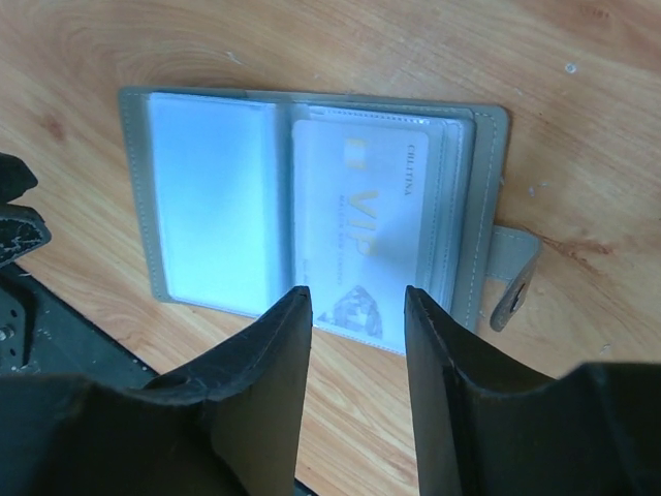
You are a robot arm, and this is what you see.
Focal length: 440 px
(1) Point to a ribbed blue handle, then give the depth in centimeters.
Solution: Ribbed blue handle not found
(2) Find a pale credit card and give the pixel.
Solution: (368, 227)
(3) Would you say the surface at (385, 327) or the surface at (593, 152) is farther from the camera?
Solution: The surface at (385, 327)
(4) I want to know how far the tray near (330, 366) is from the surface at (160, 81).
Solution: Not in view
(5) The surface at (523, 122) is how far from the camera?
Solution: 14.3 cm
